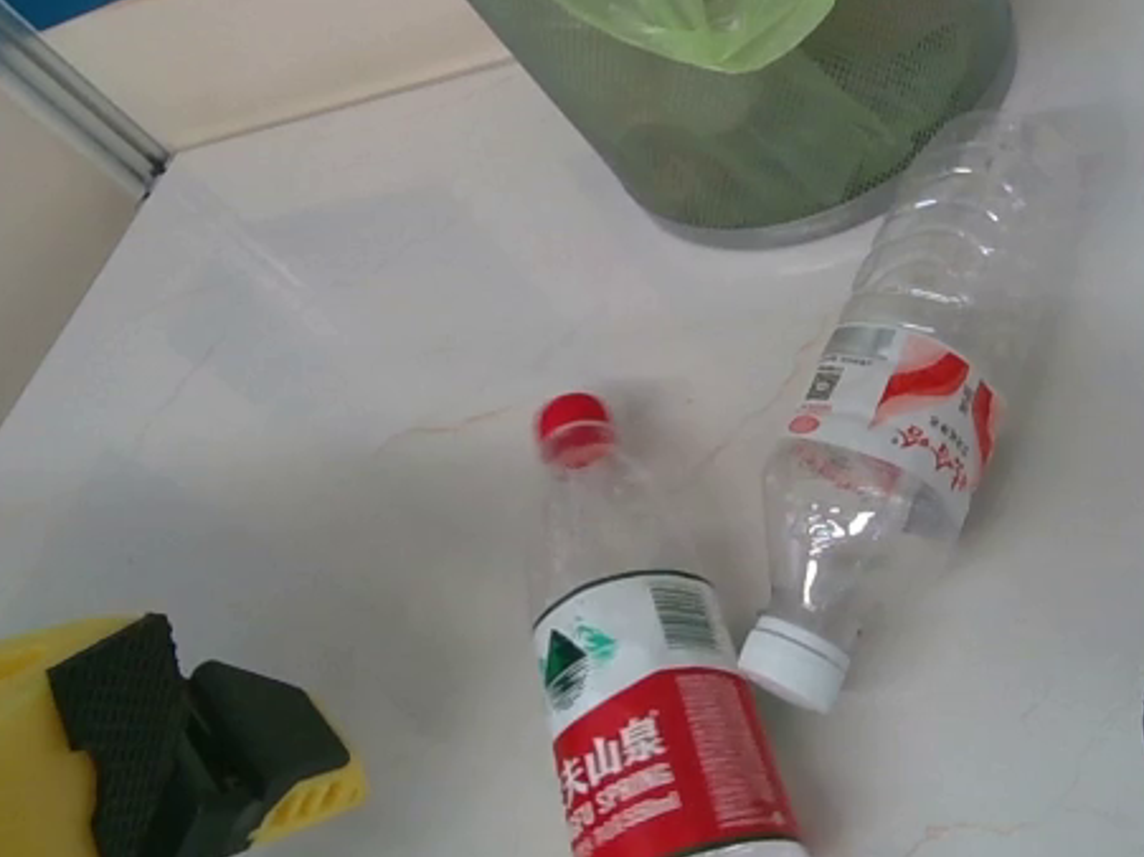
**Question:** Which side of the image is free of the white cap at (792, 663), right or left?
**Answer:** left

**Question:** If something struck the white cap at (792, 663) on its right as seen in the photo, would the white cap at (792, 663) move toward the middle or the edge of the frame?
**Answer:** the middle

